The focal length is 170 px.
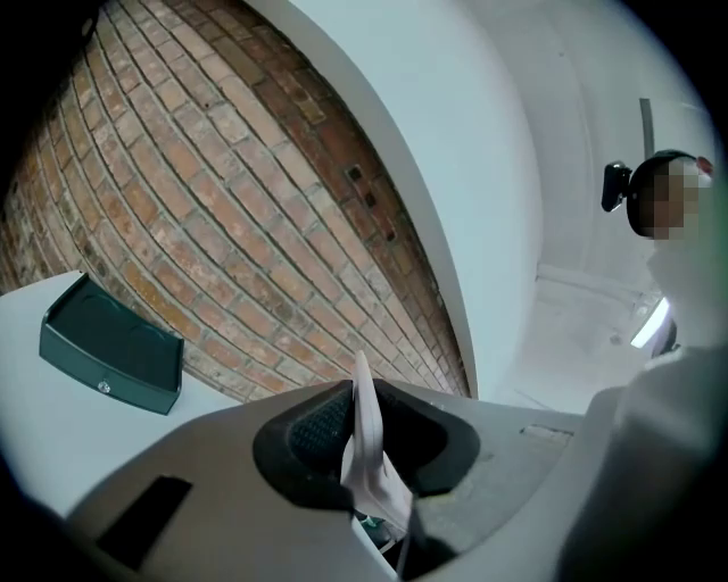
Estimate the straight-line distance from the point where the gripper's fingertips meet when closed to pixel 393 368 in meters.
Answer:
0.62

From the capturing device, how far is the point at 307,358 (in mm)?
450

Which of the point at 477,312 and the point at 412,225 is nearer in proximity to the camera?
the point at 412,225

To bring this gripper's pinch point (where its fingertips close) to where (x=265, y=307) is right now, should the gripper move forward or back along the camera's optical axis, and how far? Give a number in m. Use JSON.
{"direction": "forward", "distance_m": 0.253}

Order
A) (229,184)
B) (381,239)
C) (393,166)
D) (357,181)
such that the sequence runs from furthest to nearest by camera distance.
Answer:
(381,239) > (357,181) > (393,166) > (229,184)

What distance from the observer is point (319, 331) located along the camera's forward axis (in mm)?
450

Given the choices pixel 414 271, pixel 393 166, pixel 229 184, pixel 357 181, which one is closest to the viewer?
pixel 229 184

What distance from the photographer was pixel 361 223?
1.420 feet

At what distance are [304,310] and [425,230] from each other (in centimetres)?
38.8

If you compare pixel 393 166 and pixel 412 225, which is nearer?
pixel 393 166

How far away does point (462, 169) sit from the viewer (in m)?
0.34

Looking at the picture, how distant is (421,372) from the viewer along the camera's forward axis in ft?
2.62

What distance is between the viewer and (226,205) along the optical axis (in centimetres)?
27.0

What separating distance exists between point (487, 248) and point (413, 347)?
474 millimetres

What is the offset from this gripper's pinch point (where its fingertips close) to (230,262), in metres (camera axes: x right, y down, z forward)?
(-0.285, -0.114, 0.192)

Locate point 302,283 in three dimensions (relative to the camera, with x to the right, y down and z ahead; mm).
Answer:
(-148, -18, 396)

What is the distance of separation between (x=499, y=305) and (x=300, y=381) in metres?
0.85

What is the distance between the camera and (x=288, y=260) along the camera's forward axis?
1.201 feet

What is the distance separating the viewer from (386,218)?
1.533ft

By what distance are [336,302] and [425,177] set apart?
37.2 centimetres

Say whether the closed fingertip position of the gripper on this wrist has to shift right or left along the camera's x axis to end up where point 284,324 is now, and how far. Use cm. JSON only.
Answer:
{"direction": "left", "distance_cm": 20.2}

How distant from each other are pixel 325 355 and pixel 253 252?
335mm

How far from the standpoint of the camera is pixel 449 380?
41.31 inches

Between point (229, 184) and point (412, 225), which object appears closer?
point (229, 184)

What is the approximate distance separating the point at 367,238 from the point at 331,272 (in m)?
0.14

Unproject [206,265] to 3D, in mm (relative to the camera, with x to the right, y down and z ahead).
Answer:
(-322, -52, 277)

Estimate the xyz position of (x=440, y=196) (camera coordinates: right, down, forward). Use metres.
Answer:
(0.178, -0.221, 0.350)
